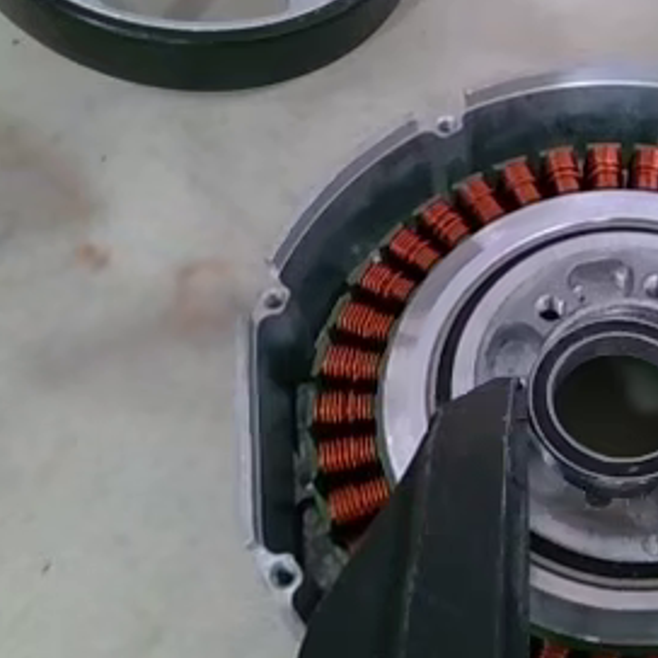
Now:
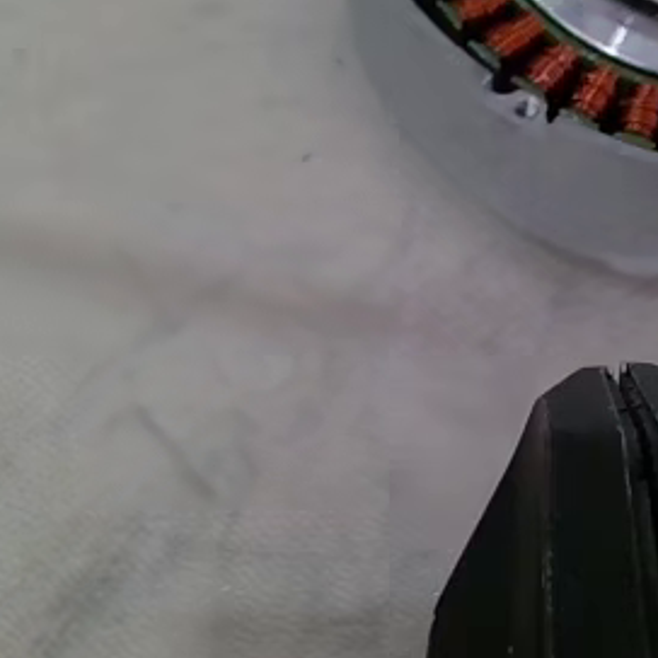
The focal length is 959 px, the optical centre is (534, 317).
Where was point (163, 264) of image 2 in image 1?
out of view
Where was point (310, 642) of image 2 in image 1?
out of view
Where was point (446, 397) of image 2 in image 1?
out of view
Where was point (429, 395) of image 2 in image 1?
out of view
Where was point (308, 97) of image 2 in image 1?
out of view
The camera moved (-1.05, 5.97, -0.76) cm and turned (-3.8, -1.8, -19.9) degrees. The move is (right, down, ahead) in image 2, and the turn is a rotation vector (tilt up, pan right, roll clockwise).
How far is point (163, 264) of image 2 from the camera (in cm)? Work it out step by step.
In image 1: out of view, so can't triangulate
Depth by eye ≈ 12.0 cm
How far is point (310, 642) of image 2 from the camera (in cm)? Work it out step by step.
In image 1: out of view, so can't triangulate
Depth by eye ≈ 10.6 cm
